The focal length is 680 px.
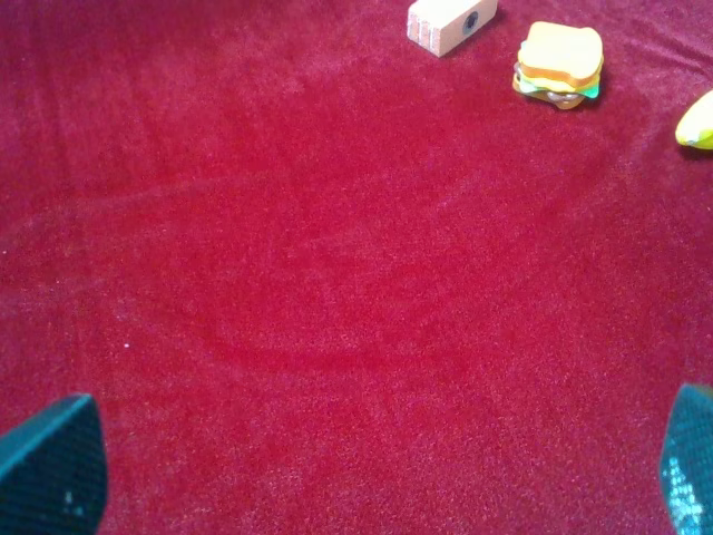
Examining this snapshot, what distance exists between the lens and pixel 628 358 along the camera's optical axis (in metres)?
0.383

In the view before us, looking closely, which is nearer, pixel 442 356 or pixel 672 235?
pixel 442 356

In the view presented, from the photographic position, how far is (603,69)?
497mm

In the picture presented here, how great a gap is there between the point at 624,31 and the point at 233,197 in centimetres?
32.1

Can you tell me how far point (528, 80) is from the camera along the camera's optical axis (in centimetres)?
47.1

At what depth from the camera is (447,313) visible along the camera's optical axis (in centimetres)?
40.0

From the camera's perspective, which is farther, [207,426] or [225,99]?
[225,99]

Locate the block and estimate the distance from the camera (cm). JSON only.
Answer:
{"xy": [450, 23], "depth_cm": 49.1}

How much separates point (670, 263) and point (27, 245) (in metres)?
0.397

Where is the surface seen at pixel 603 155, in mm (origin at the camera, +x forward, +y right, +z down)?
(457, 166, -72)

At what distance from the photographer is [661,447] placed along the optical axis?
35.7 cm

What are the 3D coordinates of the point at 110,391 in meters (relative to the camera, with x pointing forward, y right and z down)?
(0.380, -0.136, 0.072)

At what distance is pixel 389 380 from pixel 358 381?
18 mm

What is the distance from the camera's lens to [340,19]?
20.88 inches

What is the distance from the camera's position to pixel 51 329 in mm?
400

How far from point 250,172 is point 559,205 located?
0.205 meters

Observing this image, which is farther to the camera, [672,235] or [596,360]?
[672,235]

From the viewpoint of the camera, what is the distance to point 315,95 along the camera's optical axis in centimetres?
49.1
